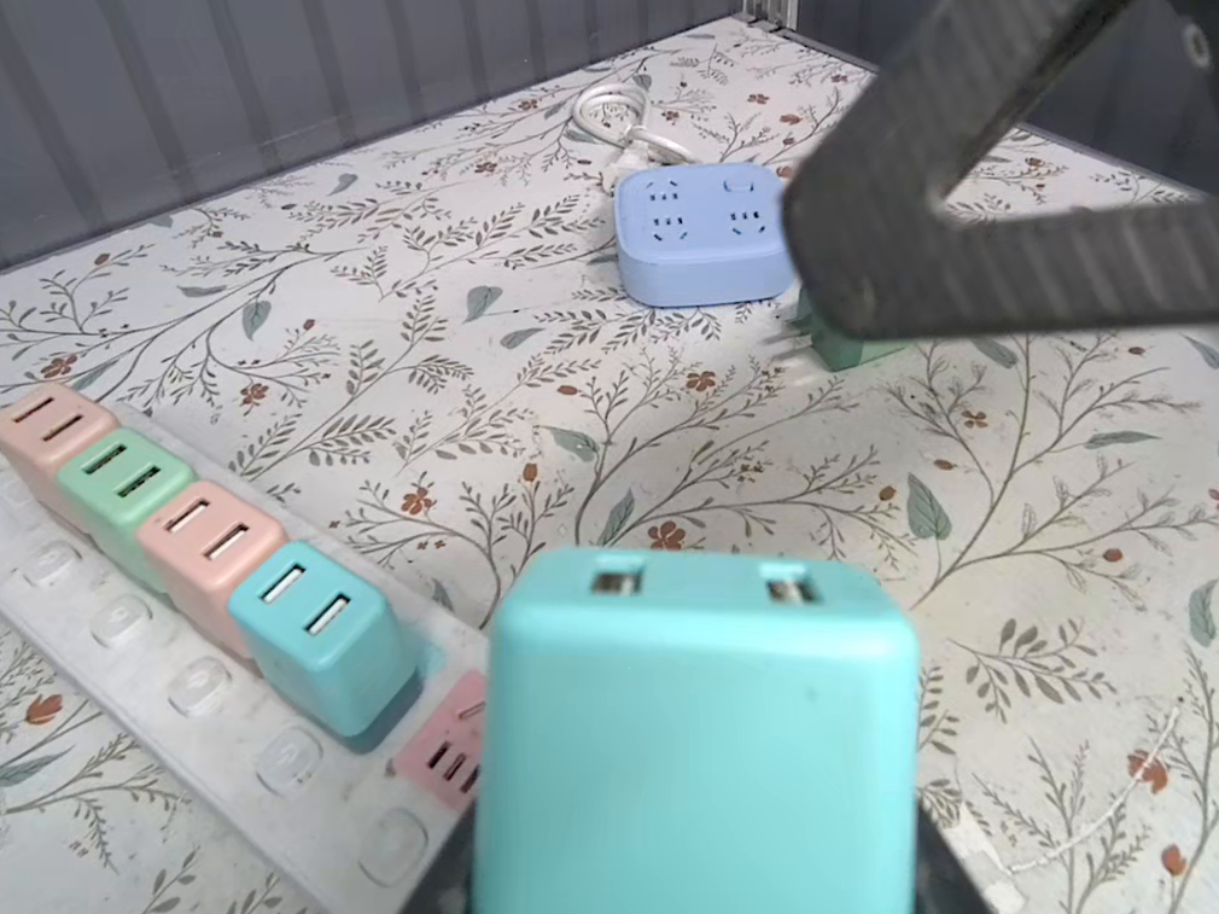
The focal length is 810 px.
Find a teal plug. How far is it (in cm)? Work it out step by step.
Location: (700, 781)
Edge pixels: (475, 822), (915, 835)
Size in pixels = sqrt((915 - 475)**2 + (835 - 822)**2) = 440 px
True size ~ 3.9 cm
Depth = focal length * true size / size in pixels = 810 * 3.9 / 440 = 7.2 cm
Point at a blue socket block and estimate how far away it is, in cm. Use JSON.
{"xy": [700, 234], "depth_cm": 42.7}
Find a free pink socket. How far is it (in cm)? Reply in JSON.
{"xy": [443, 754], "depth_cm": 23.4}
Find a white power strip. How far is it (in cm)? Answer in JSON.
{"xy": [129, 655], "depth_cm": 25.7}
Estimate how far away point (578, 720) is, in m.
0.070
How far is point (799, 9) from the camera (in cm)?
80.5
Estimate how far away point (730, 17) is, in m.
0.804
